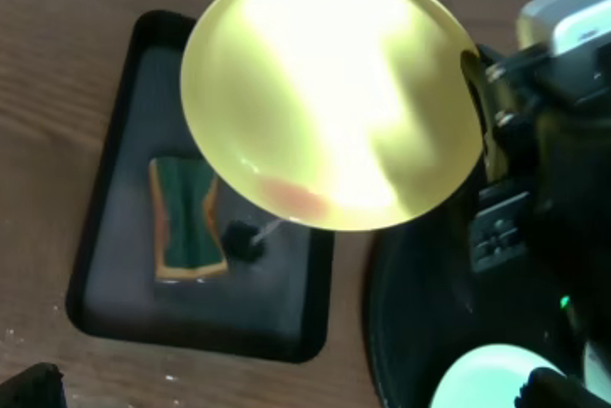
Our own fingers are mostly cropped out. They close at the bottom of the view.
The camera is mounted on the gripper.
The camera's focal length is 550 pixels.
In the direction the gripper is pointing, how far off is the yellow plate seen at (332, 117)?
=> 25.2 centimetres
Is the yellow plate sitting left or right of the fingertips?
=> right
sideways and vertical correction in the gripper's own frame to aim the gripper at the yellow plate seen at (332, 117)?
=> right: 2.3 centimetres and down: 3.0 centimetres
